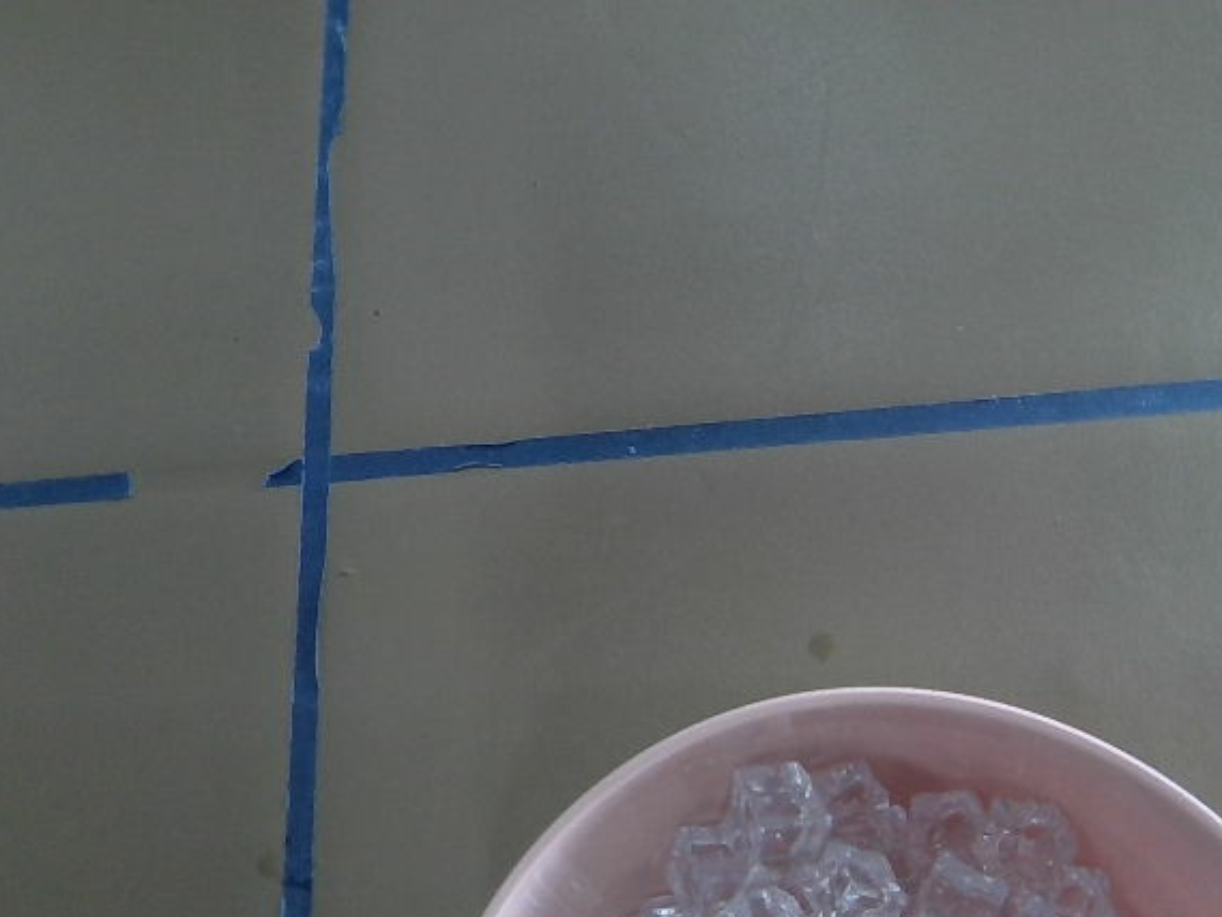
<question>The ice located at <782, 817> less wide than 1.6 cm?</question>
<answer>No.</answer>
